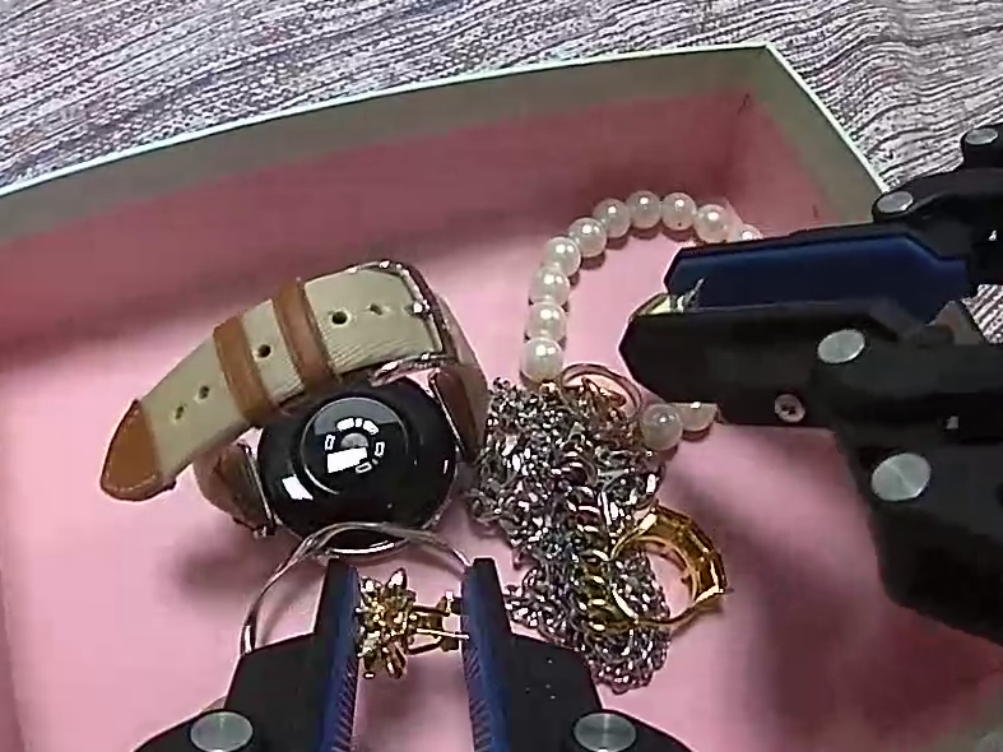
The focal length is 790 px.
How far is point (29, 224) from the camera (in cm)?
14.2
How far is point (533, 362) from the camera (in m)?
0.16
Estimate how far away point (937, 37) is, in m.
0.25
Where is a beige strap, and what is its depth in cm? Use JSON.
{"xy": [263, 358], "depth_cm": 11.0}
